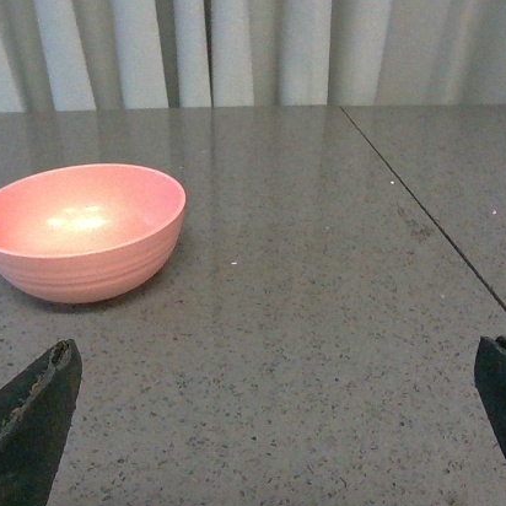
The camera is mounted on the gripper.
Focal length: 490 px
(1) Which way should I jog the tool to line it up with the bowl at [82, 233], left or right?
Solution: left
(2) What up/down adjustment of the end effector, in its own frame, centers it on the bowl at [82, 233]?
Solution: down 4.5 inches
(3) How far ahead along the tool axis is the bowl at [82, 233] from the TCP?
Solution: ~10.0 inches
